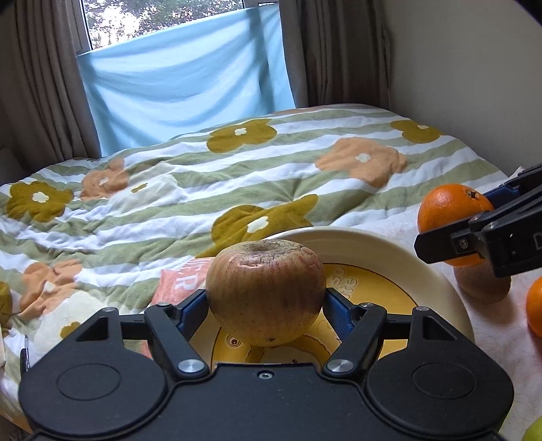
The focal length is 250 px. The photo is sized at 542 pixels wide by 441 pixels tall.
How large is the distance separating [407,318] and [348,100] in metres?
1.43

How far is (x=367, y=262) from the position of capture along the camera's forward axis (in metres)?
0.20

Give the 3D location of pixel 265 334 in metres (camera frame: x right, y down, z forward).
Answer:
(0.000, 0.050, 0.122)

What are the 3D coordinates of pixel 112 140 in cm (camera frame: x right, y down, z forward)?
(-87.0, -54.2, 117.3)

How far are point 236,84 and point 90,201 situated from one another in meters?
0.95

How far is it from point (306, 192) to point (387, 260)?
1.526 feet

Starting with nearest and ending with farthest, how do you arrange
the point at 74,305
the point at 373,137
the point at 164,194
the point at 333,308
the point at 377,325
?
the point at 377,325 → the point at 333,308 → the point at 74,305 → the point at 164,194 → the point at 373,137

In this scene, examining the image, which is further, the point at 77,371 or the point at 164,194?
the point at 164,194

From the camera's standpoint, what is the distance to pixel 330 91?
118.5 cm

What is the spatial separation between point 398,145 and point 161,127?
1168mm

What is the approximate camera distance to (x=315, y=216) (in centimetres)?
53.4

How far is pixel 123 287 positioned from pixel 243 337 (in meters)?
0.47

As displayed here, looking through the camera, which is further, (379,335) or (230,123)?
(230,123)

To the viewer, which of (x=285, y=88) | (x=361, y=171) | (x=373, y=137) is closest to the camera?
(x=361, y=171)

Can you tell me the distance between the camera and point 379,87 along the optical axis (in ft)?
3.70

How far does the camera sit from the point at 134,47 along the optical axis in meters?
0.89

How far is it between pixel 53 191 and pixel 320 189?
3.375ft

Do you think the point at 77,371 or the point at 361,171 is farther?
the point at 361,171

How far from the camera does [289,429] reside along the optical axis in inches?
1.62

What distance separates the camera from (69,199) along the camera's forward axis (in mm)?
767

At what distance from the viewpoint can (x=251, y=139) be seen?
0.86 m

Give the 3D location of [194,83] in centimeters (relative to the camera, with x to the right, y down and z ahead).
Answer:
(-37.8, -80.3, 112.4)

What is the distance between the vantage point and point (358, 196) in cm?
57.0
